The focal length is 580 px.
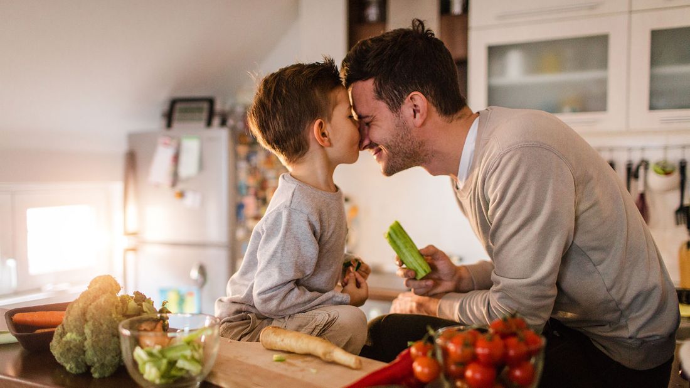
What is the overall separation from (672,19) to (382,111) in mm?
1672

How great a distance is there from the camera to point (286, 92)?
1.55 m

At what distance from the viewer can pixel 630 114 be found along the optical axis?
2.69 meters

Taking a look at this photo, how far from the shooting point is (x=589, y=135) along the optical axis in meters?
2.87

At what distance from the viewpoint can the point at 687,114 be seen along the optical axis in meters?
2.63

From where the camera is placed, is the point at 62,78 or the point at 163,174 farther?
the point at 163,174

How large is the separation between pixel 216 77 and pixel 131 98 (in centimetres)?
56

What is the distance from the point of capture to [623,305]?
4.82 feet

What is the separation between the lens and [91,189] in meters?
3.54

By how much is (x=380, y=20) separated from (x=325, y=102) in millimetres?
1807

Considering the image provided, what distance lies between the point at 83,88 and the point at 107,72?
0.15 meters

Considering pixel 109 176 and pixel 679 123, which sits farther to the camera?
pixel 109 176

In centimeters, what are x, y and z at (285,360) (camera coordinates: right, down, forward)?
(-12, 34, 117)

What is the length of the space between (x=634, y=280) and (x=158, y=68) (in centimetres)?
271

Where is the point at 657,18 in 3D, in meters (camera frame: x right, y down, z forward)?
(1.41, -0.79, 2.62)

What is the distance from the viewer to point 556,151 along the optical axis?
1.40m

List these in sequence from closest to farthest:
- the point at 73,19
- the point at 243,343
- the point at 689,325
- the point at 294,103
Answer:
the point at 243,343, the point at 294,103, the point at 689,325, the point at 73,19

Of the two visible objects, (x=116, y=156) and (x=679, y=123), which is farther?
(x=116, y=156)

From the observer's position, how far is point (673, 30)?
8.62ft

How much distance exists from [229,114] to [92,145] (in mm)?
841

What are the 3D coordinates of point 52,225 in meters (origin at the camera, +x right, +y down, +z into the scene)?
(-1.66, 0.18, 3.29)

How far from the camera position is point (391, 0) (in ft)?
10.5

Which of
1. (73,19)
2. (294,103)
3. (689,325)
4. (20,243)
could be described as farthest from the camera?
(20,243)
